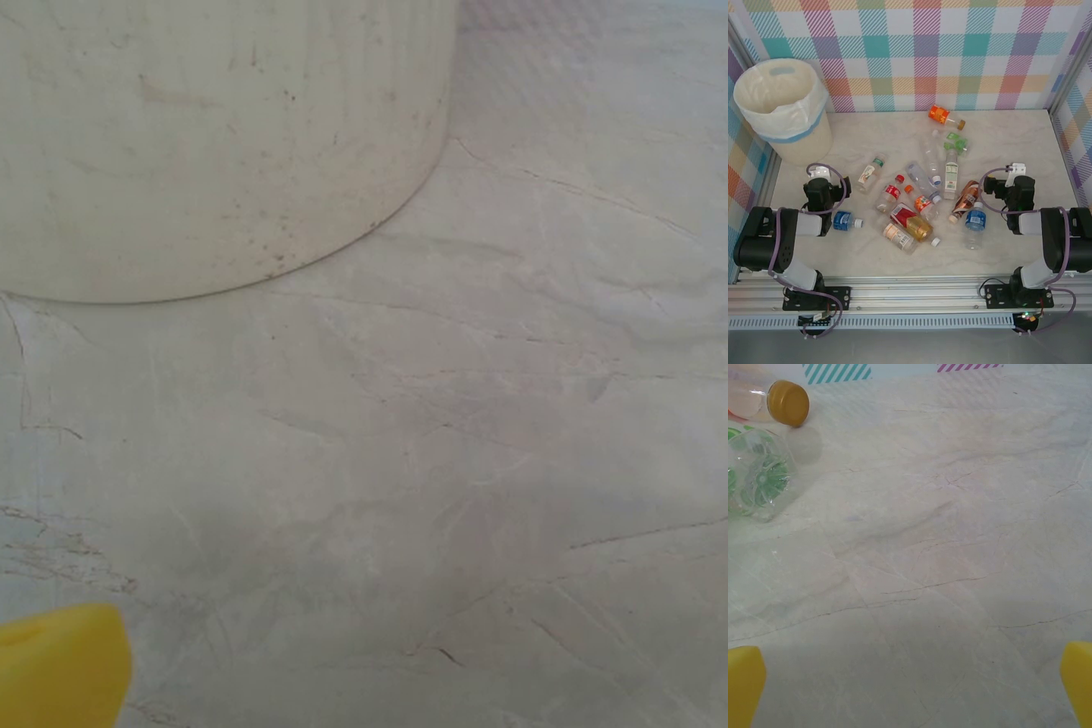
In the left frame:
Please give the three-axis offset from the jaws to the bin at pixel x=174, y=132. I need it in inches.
2.7 left / 2.4 up / 4.2 forward
